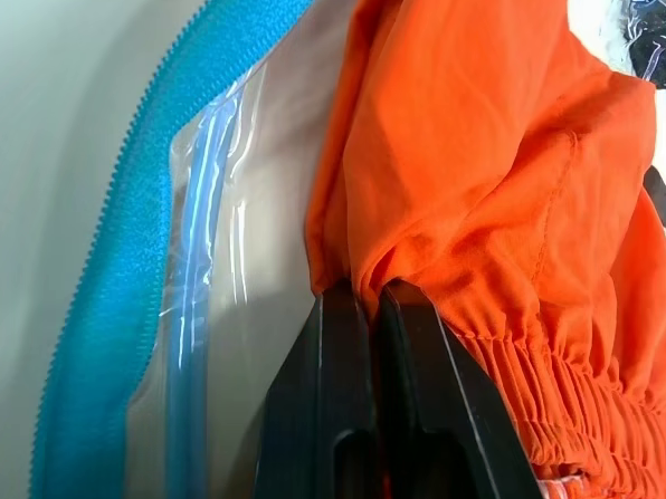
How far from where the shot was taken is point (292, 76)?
0.10 m

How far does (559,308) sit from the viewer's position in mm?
122

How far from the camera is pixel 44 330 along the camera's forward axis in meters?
0.07

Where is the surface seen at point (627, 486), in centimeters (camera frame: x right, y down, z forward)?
(7.6, 6.1, 11.3)

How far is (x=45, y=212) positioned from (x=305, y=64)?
60 millimetres

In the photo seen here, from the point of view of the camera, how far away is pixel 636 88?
0.17 m

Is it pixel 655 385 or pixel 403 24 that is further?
pixel 655 385

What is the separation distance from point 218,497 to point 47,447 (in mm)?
30

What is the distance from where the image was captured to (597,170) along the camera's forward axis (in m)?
0.14

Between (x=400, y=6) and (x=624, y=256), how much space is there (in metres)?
0.13

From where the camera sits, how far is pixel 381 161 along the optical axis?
0.09 meters

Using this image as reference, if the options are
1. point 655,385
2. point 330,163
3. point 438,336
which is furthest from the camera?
point 655,385

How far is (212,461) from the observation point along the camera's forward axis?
8.1 cm

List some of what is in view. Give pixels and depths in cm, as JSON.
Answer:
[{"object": "bright orange cloth", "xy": [501, 200], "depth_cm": 11.5}]

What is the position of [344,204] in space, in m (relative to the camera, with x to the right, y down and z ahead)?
(0.002, -0.009, 0.093)

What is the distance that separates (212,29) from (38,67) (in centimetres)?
3.1

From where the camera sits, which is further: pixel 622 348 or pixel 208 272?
pixel 622 348

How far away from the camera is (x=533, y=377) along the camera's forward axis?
0.345 ft
